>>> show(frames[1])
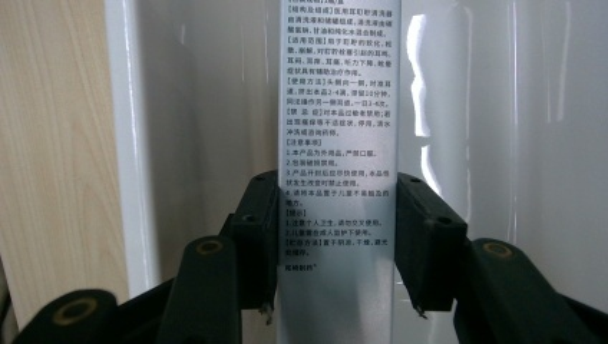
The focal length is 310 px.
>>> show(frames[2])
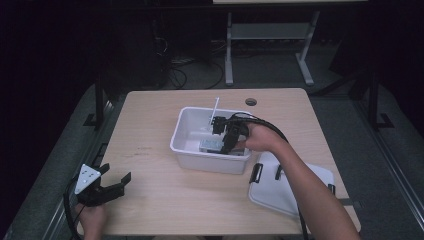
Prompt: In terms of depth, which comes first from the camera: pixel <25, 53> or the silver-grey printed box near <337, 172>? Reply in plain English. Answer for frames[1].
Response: Going with the silver-grey printed box near <337, 172>.

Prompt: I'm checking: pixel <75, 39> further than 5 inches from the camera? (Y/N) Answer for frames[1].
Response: Y.

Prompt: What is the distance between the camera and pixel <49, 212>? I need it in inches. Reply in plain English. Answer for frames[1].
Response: 8.0 inches from the camera.

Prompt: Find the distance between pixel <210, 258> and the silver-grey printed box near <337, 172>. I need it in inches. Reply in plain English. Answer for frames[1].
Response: About 1.7 inches apart.

